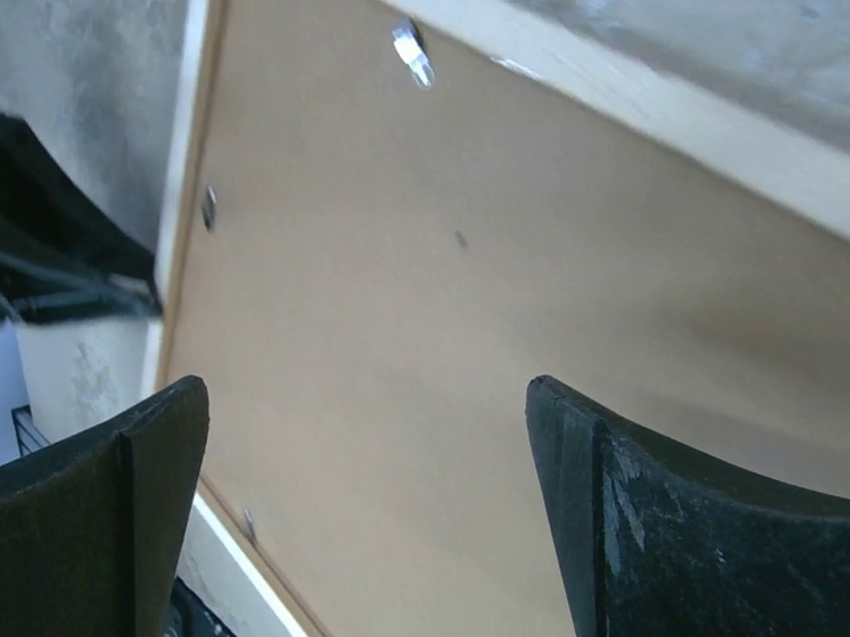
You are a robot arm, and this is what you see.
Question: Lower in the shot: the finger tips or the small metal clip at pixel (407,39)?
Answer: The finger tips are lower in the shot.

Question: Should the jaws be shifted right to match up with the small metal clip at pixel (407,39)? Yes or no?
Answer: Yes

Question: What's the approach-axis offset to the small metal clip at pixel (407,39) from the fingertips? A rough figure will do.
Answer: 13 centimeters ahead.

